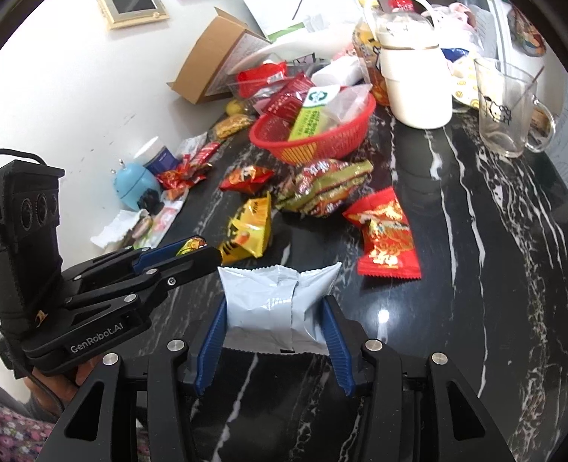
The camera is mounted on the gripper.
Input: If I drew a straight line from the surface at (147, 100) to the surface at (265, 236), how long would it be? Report lengths in centimeters. Format: JSON
Output: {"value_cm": 53.6}
Input: Please identify which of the brown open cardboard box at (212, 62) and the flat red-and-gold sachet at (388, 235) is nearest the camera. Format: JSON
Output: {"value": "flat red-and-gold sachet"}
Input: How far is the silver-white foil pouch at (276, 302) to the brown open cardboard box at (212, 62)? Report lengths in centimeters. Format: JSON
Output: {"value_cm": 54.8}
Input: From the flat red-and-gold sachet at (388, 235), how far is the crumpled green-and-red multipack wrapper at (325, 190)? Report lengths in centimeters. Format: JSON
Output: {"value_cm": 6.5}
Input: how far is it the surface at (153, 71) to the surface at (286, 319)
Report lengths in centimeters. Format: JSON
Output: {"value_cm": 69.4}
